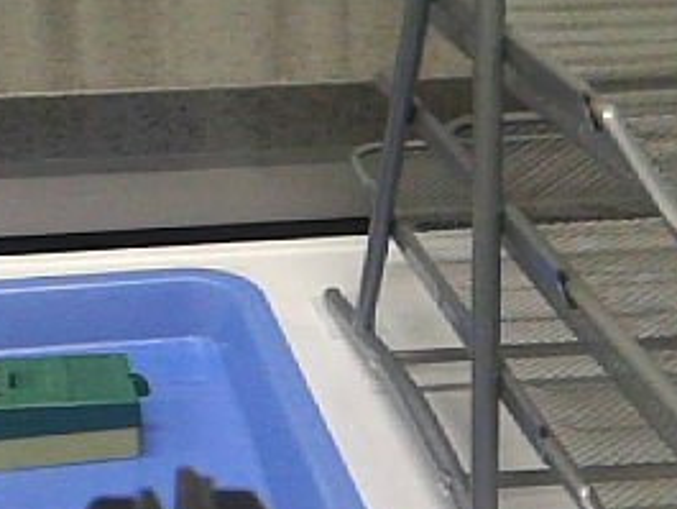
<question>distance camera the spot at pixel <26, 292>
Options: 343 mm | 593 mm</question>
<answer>593 mm</answer>
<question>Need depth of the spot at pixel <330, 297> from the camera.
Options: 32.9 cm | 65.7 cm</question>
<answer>65.7 cm</answer>
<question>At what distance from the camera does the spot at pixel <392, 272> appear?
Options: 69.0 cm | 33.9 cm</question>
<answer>69.0 cm</answer>
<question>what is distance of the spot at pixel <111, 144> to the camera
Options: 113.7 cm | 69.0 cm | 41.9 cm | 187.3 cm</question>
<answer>69.0 cm</answer>
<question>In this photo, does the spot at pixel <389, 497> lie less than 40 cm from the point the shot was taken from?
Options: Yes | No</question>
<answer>No</answer>
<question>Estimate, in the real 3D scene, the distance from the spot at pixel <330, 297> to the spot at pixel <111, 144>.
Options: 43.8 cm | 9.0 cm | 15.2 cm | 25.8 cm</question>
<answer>15.2 cm</answer>
